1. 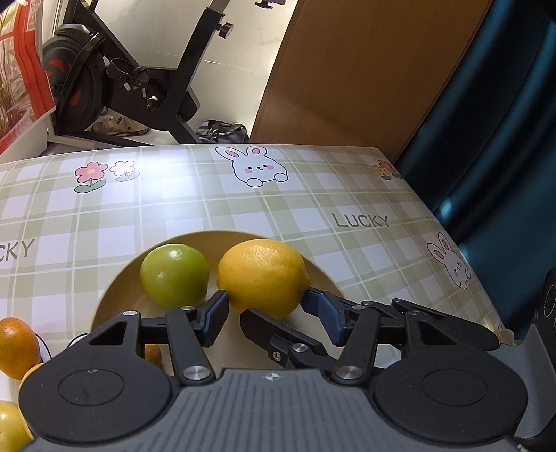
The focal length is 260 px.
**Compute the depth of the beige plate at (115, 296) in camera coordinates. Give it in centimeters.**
About 14.0 centimeters

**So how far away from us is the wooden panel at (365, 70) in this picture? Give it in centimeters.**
About 36.7 centimeters

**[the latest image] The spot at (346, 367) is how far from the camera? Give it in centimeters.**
About 6.3 centimeters

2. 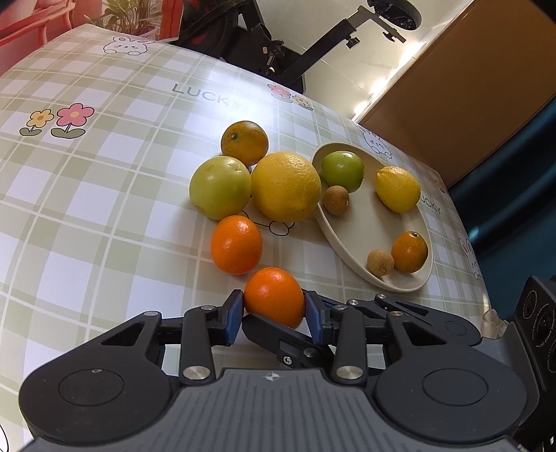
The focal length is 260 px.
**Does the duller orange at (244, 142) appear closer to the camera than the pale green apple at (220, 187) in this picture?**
No

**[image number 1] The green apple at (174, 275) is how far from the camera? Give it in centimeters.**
About 14.3 centimeters

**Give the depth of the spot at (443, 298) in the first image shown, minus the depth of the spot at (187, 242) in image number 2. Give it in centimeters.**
9.3 centimeters

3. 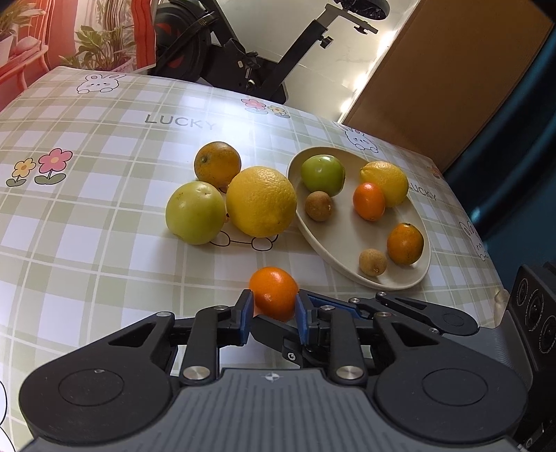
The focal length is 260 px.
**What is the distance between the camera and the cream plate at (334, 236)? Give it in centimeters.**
About 24.4 centimeters

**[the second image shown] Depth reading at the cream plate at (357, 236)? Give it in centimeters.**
About 25.1 centimeters

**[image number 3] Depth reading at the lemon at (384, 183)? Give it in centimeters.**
About 27.5 centimeters

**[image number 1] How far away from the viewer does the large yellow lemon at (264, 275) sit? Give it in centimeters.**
About 13.7 centimeters

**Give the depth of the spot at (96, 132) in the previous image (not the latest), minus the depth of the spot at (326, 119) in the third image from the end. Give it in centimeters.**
-27.6 centimeters

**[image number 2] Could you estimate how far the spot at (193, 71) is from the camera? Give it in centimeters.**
About 28.1 centimeters

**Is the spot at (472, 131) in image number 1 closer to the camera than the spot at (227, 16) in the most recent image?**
Yes

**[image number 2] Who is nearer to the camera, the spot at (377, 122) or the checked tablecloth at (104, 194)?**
The checked tablecloth at (104, 194)

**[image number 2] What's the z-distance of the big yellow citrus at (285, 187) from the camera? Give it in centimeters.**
About 18.0 centimeters

